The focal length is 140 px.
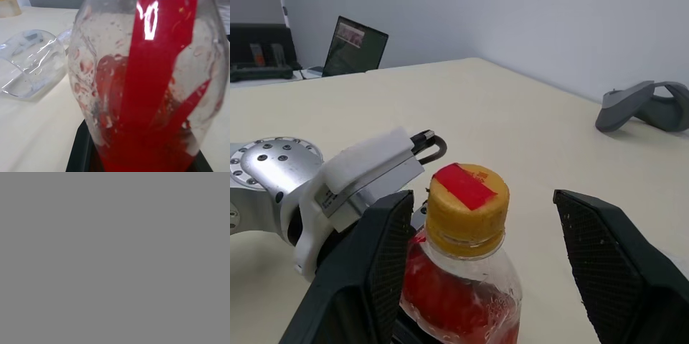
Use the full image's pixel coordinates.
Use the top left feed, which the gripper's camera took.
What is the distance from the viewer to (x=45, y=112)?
166 millimetres

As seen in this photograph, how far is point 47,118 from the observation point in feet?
0.524

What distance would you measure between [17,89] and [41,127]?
0.084m

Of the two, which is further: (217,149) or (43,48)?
(43,48)

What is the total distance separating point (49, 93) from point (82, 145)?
0.485 ft

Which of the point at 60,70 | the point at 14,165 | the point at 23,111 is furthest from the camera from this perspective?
the point at 60,70

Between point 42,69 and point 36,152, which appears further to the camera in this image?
point 42,69

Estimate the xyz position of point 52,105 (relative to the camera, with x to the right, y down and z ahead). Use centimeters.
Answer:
(-7.8, 2.4, 17.5)

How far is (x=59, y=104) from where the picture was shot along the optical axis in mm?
176

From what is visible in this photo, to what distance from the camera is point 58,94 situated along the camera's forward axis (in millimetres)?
190

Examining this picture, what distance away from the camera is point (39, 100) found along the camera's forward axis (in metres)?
0.182

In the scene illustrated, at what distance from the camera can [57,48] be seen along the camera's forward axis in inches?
7.71

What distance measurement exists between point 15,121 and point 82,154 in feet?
0.456

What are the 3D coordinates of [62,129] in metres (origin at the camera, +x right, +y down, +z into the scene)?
(-0.055, 0.045, 0.147)

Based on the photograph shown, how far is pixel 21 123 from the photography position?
15.5 centimetres

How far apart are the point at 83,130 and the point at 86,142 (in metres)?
0.010

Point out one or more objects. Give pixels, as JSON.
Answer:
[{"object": "red drink", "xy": [151, 108]}]

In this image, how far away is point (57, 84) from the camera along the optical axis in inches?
8.10
